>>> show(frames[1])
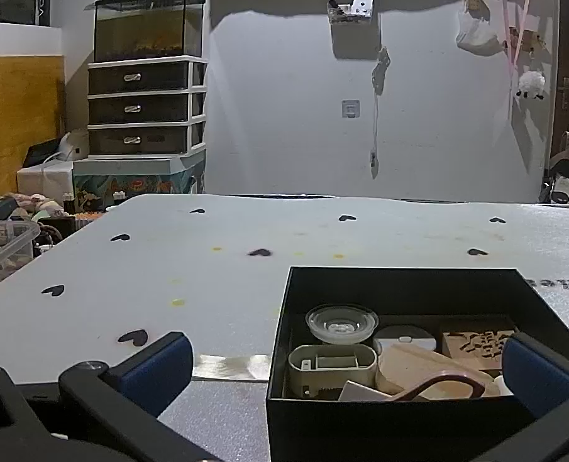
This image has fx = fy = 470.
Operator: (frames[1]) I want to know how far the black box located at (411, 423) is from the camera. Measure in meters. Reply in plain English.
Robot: It's about 0.22 meters away.
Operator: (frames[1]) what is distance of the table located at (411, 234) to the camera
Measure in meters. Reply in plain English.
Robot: It's 0.67 meters away.
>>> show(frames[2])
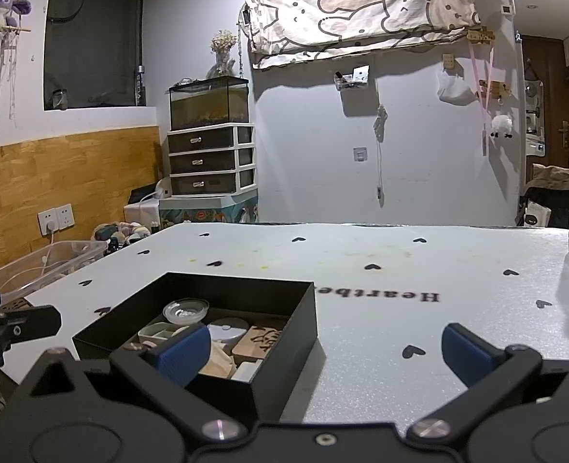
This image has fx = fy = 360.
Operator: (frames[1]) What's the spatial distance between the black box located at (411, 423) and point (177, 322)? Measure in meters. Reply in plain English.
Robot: It comes to 0.27 meters.
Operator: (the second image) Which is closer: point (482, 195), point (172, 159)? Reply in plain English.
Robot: Point (482, 195), I think.
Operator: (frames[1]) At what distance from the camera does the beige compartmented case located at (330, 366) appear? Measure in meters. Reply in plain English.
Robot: The depth is 0.33 meters.
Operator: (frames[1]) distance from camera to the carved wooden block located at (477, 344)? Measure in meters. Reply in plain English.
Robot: Approximately 0.34 meters.
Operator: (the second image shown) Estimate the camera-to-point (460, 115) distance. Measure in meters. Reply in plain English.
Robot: Approximately 1.21 meters.
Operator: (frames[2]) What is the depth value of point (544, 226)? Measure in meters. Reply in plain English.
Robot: About 1.07 meters.
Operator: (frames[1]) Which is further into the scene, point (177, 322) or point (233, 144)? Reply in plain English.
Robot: Farther: point (233, 144)
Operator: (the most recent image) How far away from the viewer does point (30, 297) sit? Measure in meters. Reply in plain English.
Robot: Its depth is about 0.56 meters.
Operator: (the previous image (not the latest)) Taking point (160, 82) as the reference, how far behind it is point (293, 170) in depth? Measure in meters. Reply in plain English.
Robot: About 0.25 meters.
